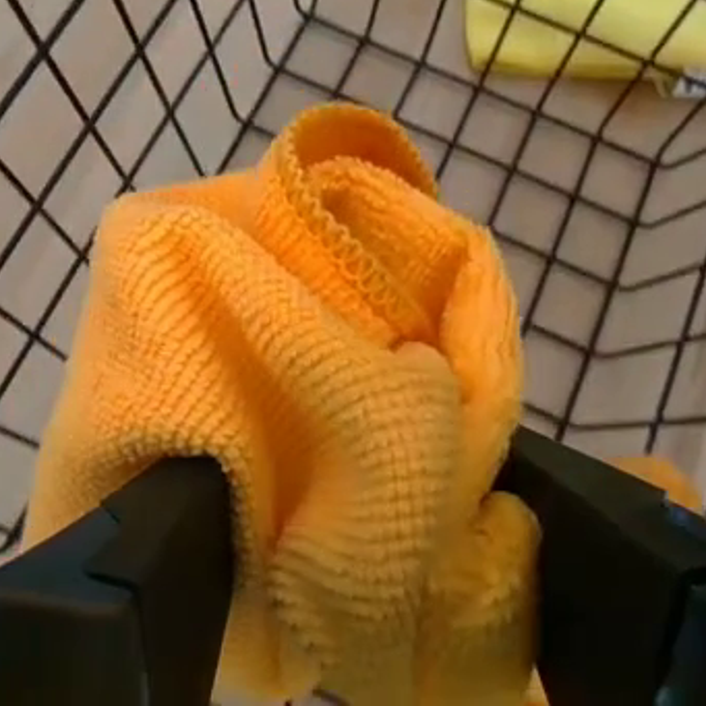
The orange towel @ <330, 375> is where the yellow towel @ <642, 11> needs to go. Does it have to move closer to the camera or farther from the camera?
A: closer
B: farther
A: closer
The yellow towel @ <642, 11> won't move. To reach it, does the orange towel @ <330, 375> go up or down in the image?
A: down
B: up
B: up
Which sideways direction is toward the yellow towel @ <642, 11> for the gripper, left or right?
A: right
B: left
A: right
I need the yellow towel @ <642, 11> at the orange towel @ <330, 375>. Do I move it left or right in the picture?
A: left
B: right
A: left
